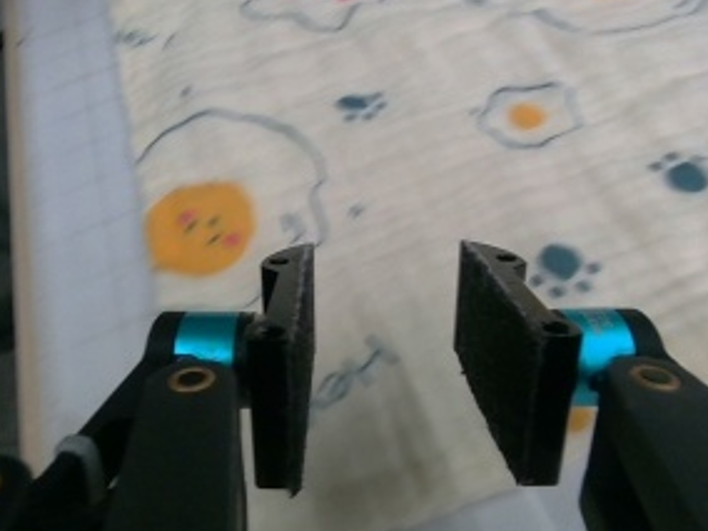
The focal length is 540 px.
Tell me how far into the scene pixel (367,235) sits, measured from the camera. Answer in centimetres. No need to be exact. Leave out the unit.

16

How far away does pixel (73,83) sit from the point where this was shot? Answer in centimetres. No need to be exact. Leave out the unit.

21

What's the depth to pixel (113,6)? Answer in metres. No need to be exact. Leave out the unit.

0.24

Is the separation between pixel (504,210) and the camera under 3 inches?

nope

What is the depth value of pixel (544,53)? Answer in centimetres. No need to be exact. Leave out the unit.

19

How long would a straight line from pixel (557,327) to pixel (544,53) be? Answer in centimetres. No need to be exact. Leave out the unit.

14

